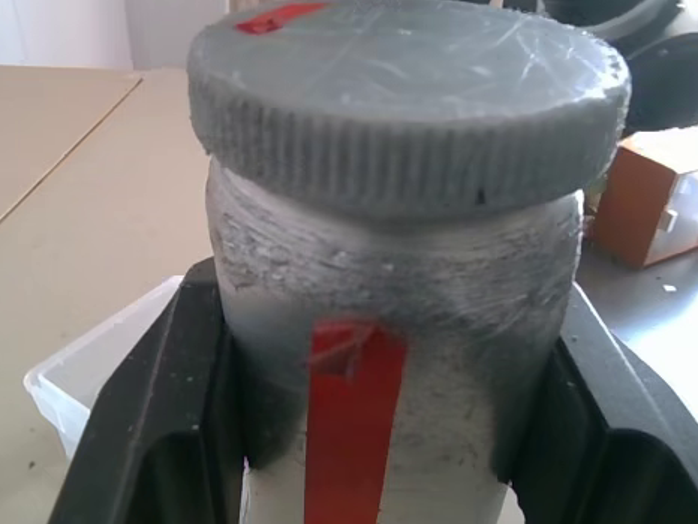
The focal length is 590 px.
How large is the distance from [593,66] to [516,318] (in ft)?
0.091

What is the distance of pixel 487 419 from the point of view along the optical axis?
0.069 m

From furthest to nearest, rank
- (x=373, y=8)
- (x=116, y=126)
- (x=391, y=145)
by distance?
(x=116, y=126) > (x=373, y=8) > (x=391, y=145)

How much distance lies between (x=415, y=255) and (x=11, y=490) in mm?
234

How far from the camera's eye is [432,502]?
75 millimetres

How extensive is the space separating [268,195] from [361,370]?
0.066 ft

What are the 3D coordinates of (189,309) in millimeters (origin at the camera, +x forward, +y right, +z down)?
(73, -20, 6)

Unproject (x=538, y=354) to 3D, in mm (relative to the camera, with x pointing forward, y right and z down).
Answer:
(68, 21, 10)

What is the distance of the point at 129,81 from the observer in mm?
619

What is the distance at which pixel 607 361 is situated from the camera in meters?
0.069

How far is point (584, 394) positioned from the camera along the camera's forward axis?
0.066 m

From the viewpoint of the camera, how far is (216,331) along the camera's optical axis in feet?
0.227

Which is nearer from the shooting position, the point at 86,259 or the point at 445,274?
the point at 445,274

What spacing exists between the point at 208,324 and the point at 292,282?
1.6cm

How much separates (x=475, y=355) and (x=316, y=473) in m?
0.024

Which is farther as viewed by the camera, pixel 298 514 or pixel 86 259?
pixel 86 259

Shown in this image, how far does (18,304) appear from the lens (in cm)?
31.3

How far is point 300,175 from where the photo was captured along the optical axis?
0.053 metres

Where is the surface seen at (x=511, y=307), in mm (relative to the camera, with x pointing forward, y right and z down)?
(61, 16, 5)

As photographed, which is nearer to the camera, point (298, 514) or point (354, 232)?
point (354, 232)

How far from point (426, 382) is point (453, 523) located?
28 mm

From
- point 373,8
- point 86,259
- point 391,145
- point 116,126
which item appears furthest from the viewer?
point 116,126

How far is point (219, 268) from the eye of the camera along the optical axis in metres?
0.067
